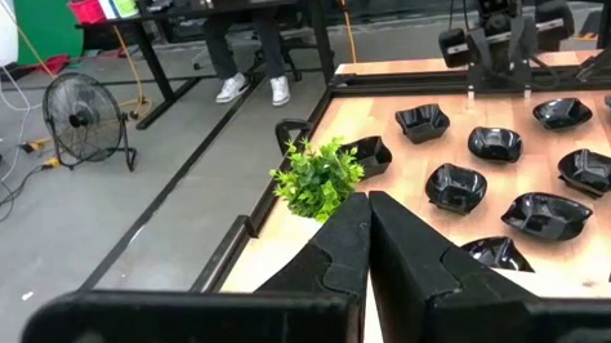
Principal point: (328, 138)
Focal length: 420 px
What translation vector, in mm, points from the camera to the plant? Axes: x right, y down, z forward.

(-14, 59, 546)

